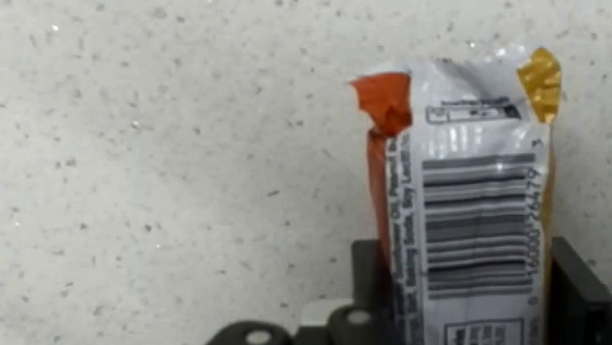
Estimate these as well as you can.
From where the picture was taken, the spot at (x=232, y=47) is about 20 cm away.
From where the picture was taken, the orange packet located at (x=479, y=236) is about 14 cm away.
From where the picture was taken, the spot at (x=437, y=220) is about 14 cm away.
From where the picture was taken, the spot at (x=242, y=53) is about 20 cm away.
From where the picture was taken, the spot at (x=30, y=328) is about 24 cm away.
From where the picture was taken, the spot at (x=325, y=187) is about 21 cm away.
